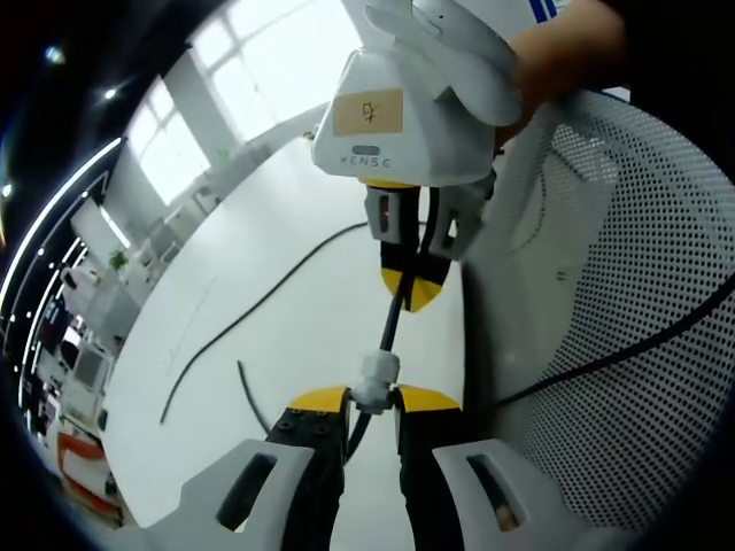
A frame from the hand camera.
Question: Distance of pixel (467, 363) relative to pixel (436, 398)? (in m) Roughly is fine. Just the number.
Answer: 0.15

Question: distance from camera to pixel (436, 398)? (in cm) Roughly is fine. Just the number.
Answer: 9

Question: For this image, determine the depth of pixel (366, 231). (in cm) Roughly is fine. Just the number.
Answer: 42

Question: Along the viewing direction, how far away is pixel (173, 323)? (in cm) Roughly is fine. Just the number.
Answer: 48

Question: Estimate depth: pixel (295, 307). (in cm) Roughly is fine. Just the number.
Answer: 35

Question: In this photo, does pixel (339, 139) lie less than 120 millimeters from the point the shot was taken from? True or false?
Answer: true

